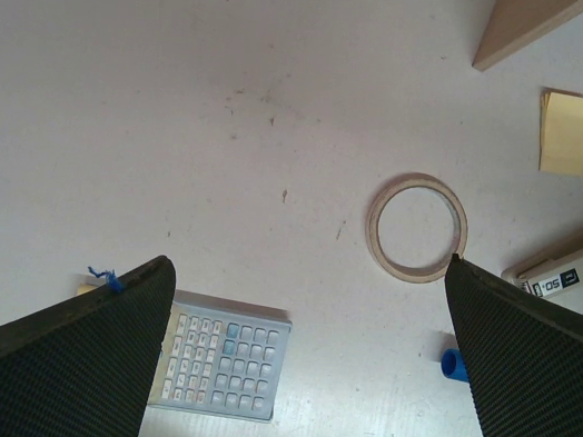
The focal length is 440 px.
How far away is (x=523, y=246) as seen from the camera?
1.317 feet

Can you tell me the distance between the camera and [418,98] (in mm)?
388

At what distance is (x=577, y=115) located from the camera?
409 millimetres

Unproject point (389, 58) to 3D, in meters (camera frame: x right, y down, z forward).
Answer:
(0.088, -0.143, 0.384)

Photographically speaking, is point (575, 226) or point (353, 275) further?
point (575, 226)

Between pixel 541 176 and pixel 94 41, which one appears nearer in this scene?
pixel 94 41

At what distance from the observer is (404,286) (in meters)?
0.380

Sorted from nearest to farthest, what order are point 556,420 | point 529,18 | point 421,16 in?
point 556,420 < point 529,18 < point 421,16

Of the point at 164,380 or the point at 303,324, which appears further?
the point at 303,324

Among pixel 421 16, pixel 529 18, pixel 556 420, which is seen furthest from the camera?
pixel 421 16

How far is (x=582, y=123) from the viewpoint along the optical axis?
0.411 m

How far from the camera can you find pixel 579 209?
1.357 ft

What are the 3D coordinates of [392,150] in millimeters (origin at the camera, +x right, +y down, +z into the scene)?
(89, -60, 382)

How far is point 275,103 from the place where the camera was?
1.199 ft

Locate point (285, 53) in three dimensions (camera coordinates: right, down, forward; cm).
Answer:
(-0.5, -13.9, 36.8)

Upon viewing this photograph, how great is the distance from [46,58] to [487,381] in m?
0.366

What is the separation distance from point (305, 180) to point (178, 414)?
0.691 feet

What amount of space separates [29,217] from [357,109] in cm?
27.3

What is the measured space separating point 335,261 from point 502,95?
0.227m

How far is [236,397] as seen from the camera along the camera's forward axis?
1.125 ft

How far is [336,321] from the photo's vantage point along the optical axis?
368 mm

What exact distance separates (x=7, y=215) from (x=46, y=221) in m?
0.027

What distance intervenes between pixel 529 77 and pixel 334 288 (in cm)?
27.9
